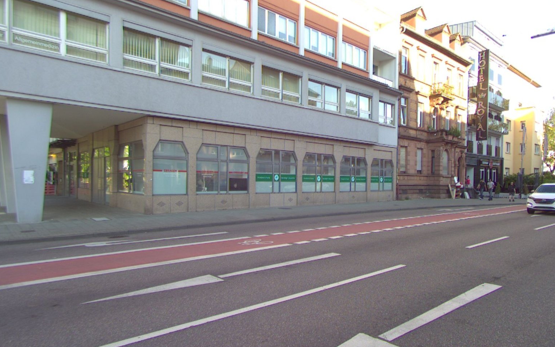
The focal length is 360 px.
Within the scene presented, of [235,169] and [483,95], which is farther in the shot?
[483,95]

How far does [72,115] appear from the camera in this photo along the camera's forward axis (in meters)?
15.5

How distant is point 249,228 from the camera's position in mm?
12111

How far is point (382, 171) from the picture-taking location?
27.2 m

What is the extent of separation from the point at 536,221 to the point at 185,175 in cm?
1495

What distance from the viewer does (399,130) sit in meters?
27.7

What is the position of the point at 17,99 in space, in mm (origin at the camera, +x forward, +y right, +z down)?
(12082, -8654, -2356)

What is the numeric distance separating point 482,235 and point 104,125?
17.3 m

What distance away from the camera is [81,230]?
10.8 metres

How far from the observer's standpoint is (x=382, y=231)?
1116 cm

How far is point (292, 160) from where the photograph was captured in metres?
20.9

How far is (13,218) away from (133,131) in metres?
5.53

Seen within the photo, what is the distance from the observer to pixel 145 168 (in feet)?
48.9

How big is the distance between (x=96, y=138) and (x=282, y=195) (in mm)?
10752

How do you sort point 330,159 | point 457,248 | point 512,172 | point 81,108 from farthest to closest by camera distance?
1. point 512,172
2. point 330,159
3. point 81,108
4. point 457,248

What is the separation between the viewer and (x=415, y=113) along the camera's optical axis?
96.4 ft

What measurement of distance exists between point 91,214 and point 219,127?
655cm

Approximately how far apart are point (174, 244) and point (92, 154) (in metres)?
14.9

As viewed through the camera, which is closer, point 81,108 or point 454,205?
point 81,108

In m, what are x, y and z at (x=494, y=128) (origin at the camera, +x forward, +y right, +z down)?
(39.64, 24.06, -4.75)

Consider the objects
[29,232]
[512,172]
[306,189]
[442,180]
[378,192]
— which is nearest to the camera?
[29,232]

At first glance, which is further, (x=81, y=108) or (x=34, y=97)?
(x=81, y=108)

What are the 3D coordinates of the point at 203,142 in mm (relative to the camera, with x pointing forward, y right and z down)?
(16717, -3420, -1377)
